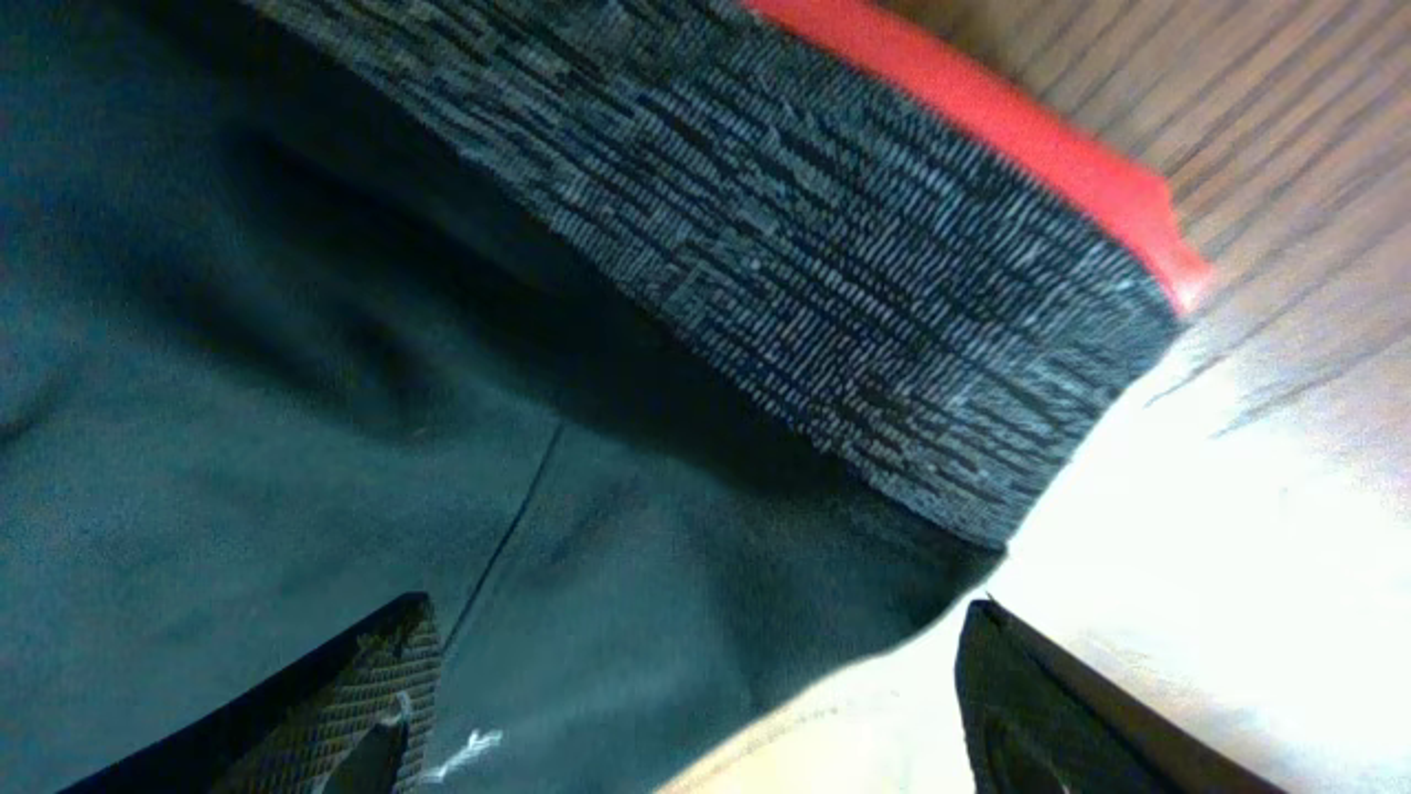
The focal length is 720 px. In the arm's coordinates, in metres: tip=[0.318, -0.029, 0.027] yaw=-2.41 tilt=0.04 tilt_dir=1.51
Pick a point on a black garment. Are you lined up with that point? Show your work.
Black garment: pixel (349, 409)
Where the gripper would land: (704, 509)
Offset right in the image ≈ -0.062 m
Offset up in the image ≈ 0.016 m
Image right, in the arm's axes = (cos(yaw), sin(yaw)) = (cos(-2.41), sin(-2.41)) = (-0.744, -0.668)
Image up, in the arm's axes = (-sin(yaw), cos(yaw)) = (0.668, -0.744)
Move = offset right × image right + offset up × image up = -0.062 × (-0.744, -0.668) + 0.016 × (0.668, -0.744) = (0.057, 0.030) m
Goal = tip + move = (0.318, -0.029) + (0.057, 0.030) = (0.375, 0.001) m
Distance to move = √(0.057² + 0.030²) = 0.064 m
Lined up (within 0.02 m)? 0.064 ≥ 0.02, so no
